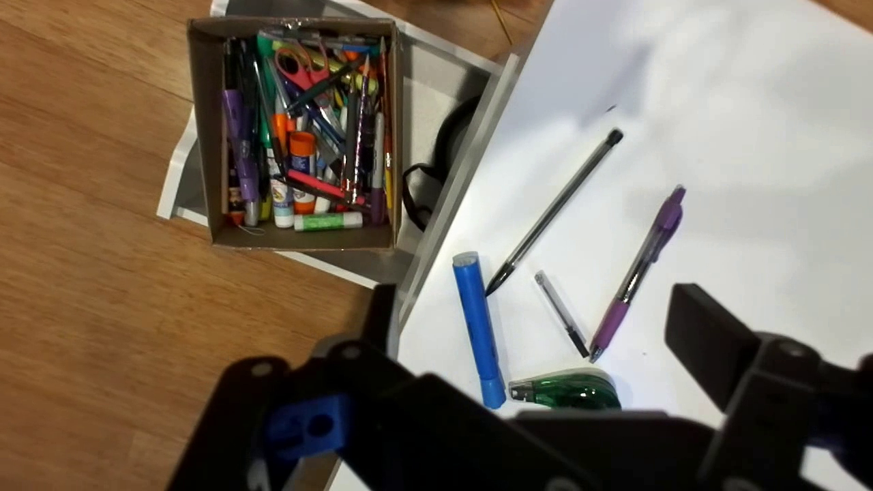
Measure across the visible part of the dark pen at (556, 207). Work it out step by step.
Physical size: about 14.0 cm
Endpoints: (486, 293), (619, 130)
Size in pixels = sqrt((619 - 486)^2 + (293 - 130)^2) = 210 px
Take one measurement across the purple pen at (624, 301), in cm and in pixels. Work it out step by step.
Physical size: about 13.8 cm
Endpoints: (593, 362), (684, 188)
Size in pixels = sqrt((684 - 593)^2 + (362 - 188)^2) = 196 px
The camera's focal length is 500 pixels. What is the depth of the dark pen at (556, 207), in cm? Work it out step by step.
Distance = focal length * physical size / size in pixels = 500 * 14.0 / 210 = 33.3 cm
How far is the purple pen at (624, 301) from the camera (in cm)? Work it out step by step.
Distance = focal length * physical size / size in pixels = 500 * 13.8 / 196 = 35.2 cm
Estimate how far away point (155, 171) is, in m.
1.096
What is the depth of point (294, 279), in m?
1.173
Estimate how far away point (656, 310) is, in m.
0.366
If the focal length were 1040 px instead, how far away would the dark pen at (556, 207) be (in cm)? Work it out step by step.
Distance = focal length * physical size / size in pixels = 1040 * 14.0 / 210 = 69.3 cm
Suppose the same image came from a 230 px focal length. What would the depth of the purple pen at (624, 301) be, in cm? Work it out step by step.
Distance = focal length * physical size / size in pixels = 230 * 13.8 / 196 = 16.2 cm
